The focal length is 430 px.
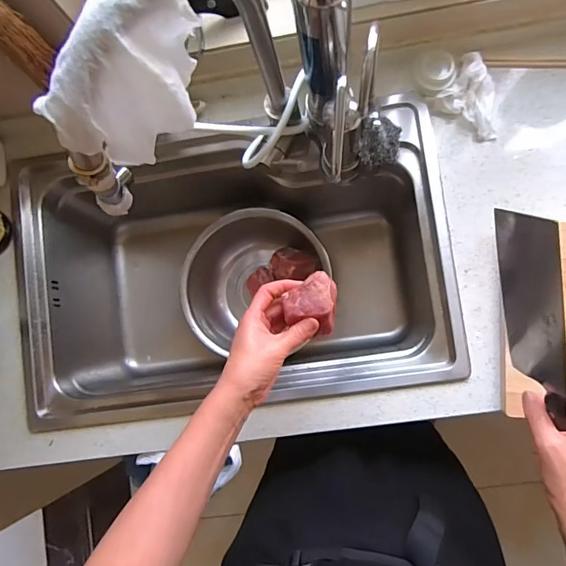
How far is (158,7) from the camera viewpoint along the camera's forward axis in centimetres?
32.1

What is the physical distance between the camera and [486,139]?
62.6 centimetres

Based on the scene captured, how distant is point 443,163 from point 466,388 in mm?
332

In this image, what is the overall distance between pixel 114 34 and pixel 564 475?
508mm

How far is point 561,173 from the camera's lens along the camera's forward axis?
2.000 ft

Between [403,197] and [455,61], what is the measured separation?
0.210 metres

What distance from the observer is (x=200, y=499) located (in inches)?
15.89

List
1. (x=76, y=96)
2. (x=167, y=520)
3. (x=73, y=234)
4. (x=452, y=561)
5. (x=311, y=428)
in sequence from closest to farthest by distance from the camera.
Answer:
(x=76, y=96)
(x=167, y=520)
(x=452, y=561)
(x=311, y=428)
(x=73, y=234)

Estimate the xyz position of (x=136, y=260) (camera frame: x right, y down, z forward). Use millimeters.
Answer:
(-306, -44, 938)

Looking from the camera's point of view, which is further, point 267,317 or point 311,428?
point 311,428

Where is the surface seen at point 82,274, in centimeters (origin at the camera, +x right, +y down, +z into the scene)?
(-35.6, -1.2, 80.0)

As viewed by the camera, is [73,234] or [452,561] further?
[73,234]

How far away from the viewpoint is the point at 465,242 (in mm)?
616

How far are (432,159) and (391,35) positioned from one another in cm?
19.5

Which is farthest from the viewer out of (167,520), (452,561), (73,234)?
(73,234)

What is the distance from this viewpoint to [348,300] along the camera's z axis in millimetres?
926

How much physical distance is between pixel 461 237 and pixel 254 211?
361 mm

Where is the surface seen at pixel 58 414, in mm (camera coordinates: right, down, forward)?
(-339, 202, 670)

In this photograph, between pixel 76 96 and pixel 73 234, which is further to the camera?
pixel 73 234

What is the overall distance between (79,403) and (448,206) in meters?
0.633

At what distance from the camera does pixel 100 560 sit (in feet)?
1.202

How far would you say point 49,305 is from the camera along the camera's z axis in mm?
710

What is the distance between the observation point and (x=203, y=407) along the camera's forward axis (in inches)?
16.44
